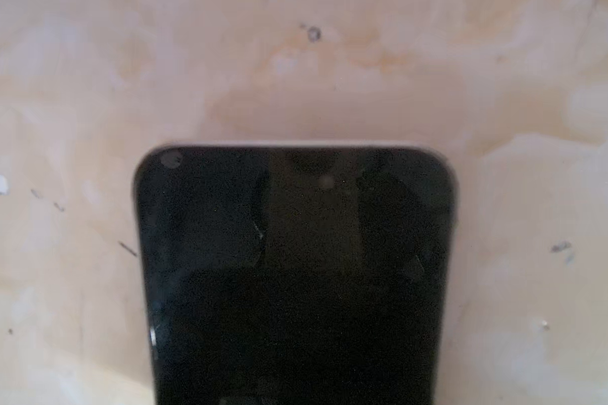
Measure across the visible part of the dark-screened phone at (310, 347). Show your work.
Real size ≈ 6.9 cm
Opposite edges: (150, 347), (438, 347)
Size in the image = 438 − 150 = 288 px
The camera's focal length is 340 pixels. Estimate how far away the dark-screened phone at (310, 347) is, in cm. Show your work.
Distance from the camera = focal length × real size ÷ size in the image = 340 × 6.9 ÷ 288 = 8.1 cm
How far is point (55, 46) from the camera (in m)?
0.091
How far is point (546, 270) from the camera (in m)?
0.084
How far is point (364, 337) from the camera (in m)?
0.079
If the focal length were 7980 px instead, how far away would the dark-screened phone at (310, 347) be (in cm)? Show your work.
Distance from the camera = focal length × real size ÷ size in the image = 7980 × 6.9 ÷ 288 = 191.2 cm
